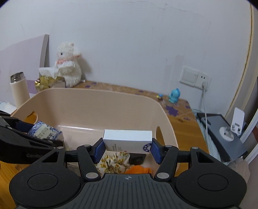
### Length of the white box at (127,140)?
5.2 centimetres

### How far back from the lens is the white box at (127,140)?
12.5 centimetres

